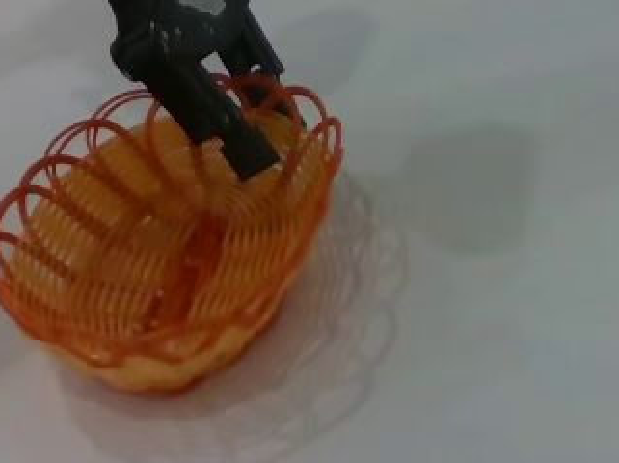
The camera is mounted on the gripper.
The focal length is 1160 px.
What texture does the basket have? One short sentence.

It has a woven texture with looped strands around the rim.

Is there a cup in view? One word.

No

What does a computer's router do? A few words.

Directs data between networks.

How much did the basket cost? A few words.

Can't tell from the photo.

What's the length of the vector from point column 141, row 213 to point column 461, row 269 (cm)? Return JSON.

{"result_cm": 13.6}

